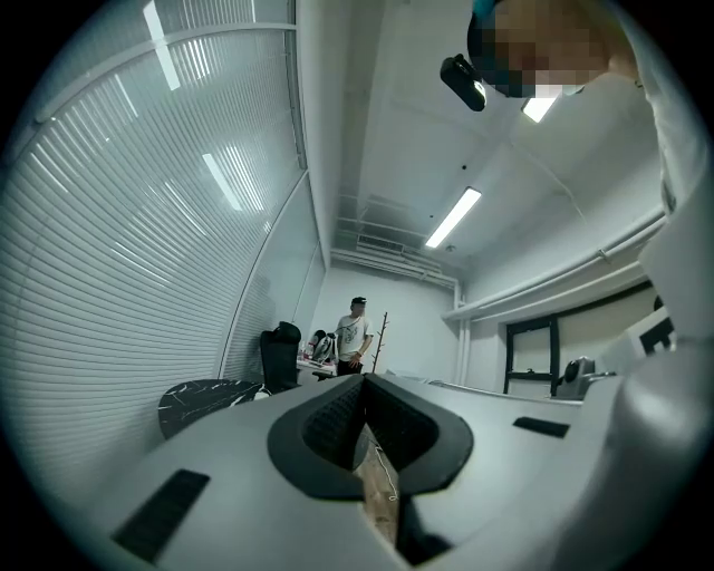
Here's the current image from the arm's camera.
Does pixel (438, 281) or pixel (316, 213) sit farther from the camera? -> Pixel (438, 281)
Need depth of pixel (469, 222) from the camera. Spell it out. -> Two hundred thirty-eight centimetres
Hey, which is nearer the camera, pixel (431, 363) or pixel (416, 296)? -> Pixel (431, 363)
